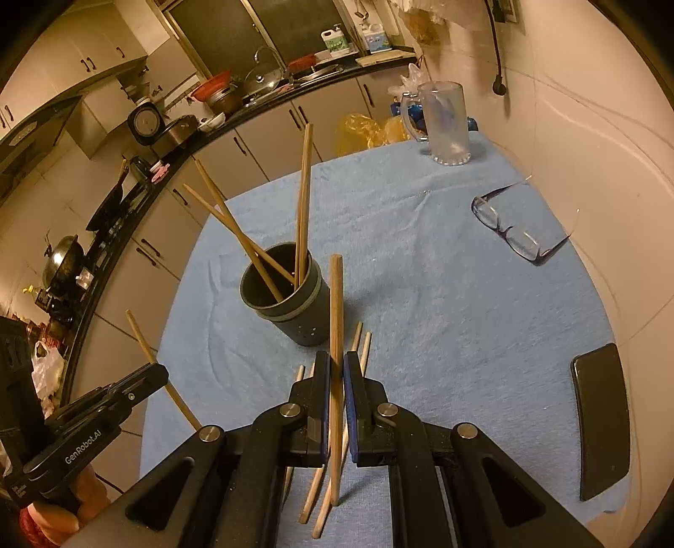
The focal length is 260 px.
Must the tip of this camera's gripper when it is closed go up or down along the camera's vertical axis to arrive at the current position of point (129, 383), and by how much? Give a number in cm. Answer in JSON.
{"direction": "down", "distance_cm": 2.9}

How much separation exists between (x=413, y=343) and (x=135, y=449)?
1.093 metres

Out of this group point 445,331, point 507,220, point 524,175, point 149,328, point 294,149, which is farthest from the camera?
point 294,149

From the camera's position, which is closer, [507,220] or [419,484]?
[419,484]

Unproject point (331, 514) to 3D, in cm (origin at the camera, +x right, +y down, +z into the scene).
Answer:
(0.0, 21.7, 18.3)

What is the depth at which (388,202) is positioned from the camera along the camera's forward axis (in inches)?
15.33

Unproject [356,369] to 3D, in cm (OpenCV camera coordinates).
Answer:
(1.0, 3.3, 10.7)

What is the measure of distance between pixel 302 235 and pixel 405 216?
0.648 feet

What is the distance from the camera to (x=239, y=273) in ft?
1.388

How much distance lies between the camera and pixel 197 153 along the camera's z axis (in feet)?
4.176

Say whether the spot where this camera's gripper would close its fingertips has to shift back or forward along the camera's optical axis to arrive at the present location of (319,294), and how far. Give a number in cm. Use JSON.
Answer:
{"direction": "forward", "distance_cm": 12.4}

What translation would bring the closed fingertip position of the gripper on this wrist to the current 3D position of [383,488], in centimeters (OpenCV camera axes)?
(4.7, 14.6, 5.6)

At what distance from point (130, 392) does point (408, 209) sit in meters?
0.398

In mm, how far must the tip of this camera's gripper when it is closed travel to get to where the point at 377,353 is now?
149

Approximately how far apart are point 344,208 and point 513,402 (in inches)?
14.62

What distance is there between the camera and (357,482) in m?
0.197

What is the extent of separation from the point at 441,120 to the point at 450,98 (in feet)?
0.152

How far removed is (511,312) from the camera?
0.232 m

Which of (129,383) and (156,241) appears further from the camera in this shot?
(156,241)

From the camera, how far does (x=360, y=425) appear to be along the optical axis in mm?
77

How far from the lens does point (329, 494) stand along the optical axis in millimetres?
191

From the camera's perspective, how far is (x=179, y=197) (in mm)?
1175

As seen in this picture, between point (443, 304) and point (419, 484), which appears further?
point (443, 304)

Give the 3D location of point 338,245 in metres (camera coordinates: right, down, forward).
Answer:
(0.010, -0.068, 0.376)

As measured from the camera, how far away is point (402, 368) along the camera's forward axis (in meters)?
0.249

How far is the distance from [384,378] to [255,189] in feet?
1.760

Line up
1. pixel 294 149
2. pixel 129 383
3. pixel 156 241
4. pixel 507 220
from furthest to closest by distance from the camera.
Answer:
pixel 294 149
pixel 156 241
pixel 507 220
pixel 129 383
